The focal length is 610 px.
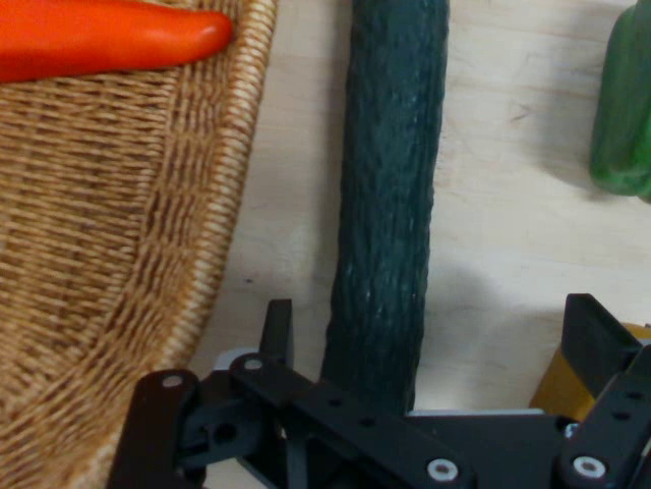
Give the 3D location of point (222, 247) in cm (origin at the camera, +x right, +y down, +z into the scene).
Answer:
(-2.9, 0.1, 17.2)

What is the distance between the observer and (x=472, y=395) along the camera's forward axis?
0.747ft

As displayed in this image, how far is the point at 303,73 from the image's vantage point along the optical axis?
9.79 inches

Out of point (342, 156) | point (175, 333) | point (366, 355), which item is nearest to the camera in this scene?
point (175, 333)

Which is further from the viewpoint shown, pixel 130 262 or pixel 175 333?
pixel 130 262

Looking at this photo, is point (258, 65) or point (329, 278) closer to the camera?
point (258, 65)

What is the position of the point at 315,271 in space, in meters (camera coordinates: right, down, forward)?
(-0.004, 0.011, 0.235)

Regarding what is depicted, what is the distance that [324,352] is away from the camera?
0.724 feet

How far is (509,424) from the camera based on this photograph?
0.115m

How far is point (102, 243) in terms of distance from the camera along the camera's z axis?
0.777 ft

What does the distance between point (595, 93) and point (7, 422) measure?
25.6 cm

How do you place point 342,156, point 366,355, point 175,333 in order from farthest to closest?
point 342,156 > point 366,355 > point 175,333

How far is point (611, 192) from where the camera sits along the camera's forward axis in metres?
0.234

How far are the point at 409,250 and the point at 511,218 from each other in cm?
5.0

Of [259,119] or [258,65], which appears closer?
[258,65]

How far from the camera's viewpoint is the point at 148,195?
238 millimetres

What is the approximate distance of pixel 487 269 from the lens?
0.235 m

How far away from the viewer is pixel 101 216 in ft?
0.784

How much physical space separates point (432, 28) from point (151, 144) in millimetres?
115

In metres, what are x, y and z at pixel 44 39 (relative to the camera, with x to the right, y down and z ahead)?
(-0.102, -0.074, 0.224)

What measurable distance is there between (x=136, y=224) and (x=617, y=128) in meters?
0.181

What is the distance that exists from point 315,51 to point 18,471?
0.190m

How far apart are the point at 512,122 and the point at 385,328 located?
0.100 m
